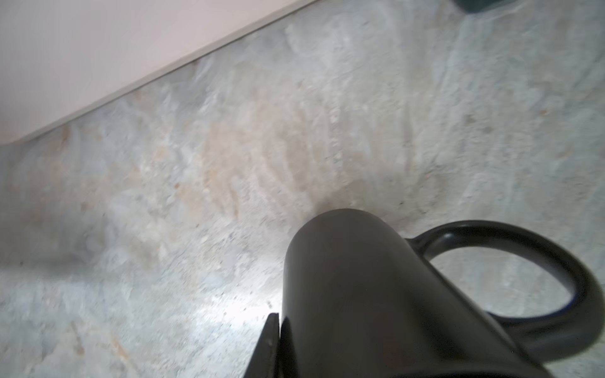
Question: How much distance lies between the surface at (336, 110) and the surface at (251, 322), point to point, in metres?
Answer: 0.171

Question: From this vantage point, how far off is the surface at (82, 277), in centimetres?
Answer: 19.7

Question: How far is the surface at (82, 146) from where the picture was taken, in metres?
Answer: 0.194

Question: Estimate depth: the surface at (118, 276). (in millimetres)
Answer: 191

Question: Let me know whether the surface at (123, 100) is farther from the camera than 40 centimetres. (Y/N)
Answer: N

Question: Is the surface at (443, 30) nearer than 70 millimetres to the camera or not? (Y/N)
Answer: N

